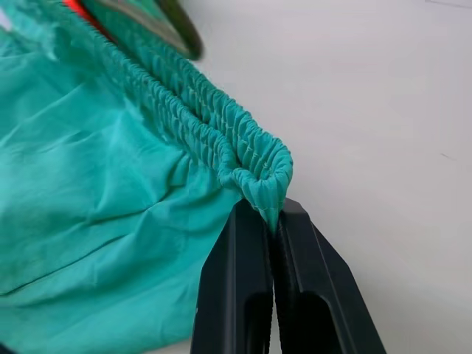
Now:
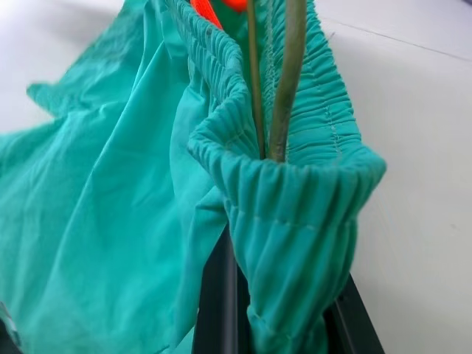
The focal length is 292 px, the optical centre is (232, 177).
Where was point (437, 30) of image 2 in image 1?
out of view
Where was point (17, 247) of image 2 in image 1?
out of view
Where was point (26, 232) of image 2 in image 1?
out of view
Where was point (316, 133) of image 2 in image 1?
moved
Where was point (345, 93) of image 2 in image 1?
moved
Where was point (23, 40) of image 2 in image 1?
out of view
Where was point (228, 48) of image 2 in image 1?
moved
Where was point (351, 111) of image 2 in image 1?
moved
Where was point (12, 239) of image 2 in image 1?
out of view
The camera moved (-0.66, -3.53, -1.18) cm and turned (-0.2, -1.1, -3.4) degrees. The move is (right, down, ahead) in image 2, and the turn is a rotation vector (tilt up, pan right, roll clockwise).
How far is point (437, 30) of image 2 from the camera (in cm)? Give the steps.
Same point in image 1: out of view, so can't triangulate
Estimated depth: about 30.8 cm
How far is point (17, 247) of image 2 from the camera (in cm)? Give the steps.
Same point in image 1: out of view, so can't triangulate
Estimated depth: about 17.0 cm
